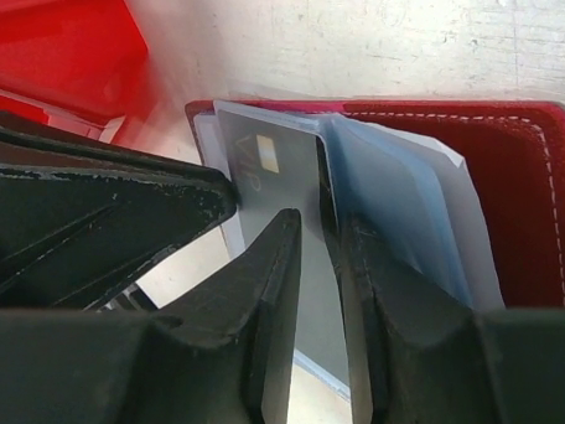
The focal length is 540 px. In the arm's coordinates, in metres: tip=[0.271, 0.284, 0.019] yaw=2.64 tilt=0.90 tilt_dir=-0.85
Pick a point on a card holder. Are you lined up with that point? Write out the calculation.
Card holder: at (511, 138)
Where the gripper would land if lowered vertically: (332, 214)
Offset right in the image ≈ 0.046 m
Offset up in the image ≈ 0.047 m
Image right, in the arm's axes = (cos(yaw), sin(yaw)) = (cos(2.64), sin(2.64)) = (-0.877, 0.481)
Image up, in the arm's axes = (-sin(yaw), cos(yaw)) = (-0.481, -0.877)
Move = offset right × image right + offset up × image up = 0.046 × (-0.877, 0.481) + 0.047 × (-0.481, -0.877) = (-0.063, -0.019) m
Target = tip + move = (0.271, 0.284) + (-0.063, -0.019) = (0.208, 0.265) m
Distance to move = √((-0.063)² + (-0.019)²) = 0.066 m
Lined up (within 0.02 m)? 0.066 ≥ 0.02, so no
